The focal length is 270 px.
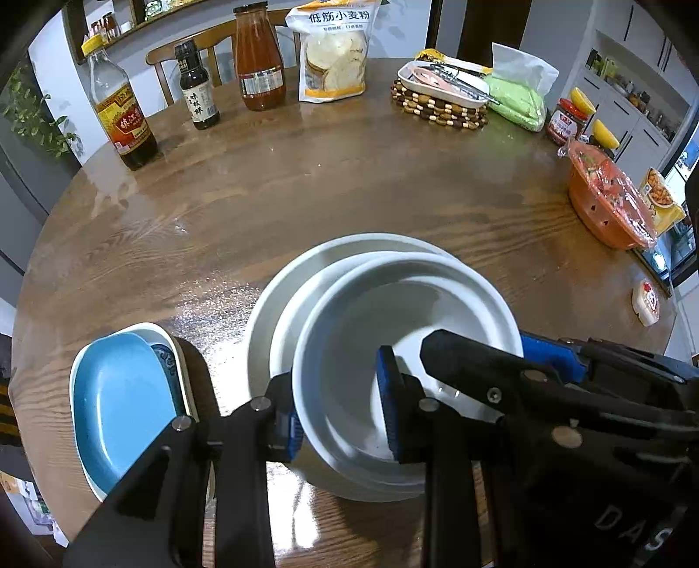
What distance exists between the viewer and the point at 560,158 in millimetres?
319

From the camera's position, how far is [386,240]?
15.1cm

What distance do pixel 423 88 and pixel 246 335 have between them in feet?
1.27

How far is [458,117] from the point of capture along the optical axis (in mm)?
313

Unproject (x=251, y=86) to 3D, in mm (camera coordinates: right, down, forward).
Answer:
(-143, -287, 289)

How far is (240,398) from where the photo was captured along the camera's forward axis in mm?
162

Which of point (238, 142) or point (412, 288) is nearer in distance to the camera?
point (412, 288)

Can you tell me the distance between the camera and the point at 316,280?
5.18 inches

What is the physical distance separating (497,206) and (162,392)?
1.142ft

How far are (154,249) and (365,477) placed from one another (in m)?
0.27

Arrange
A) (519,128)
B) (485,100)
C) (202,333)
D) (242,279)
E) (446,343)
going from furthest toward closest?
(519,128), (485,100), (242,279), (202,333), (446,343)

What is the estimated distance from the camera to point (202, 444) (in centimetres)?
6.1

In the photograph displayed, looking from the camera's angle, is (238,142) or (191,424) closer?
(191,424)

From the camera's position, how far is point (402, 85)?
0.33 metres

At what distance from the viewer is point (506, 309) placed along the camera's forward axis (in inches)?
3.51

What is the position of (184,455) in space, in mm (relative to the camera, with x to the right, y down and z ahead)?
(-44, 45, 50)

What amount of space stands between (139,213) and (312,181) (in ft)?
0.72

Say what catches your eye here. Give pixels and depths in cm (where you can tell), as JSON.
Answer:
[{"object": "round wooden table", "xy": [306, 188], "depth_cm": 24.9}, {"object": "white dish", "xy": [166, 337], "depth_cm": 15.0}, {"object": "blue dish", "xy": [122, 402]}, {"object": "wide white plate", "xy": [271, 306], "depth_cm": 13.0}, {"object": "flour bag", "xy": [332, 53]}]
